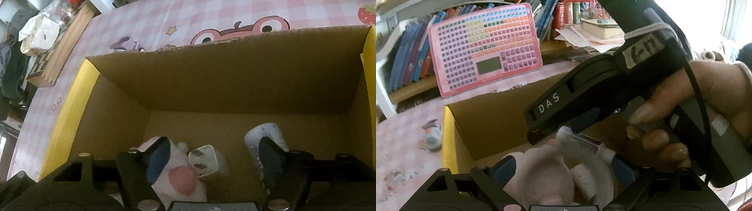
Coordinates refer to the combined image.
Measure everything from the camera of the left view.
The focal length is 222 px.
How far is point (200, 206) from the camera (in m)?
0.055
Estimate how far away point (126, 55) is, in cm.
17.3
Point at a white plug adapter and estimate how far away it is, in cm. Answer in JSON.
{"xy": [204, 159], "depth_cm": 18.7}
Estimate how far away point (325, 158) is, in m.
0.174
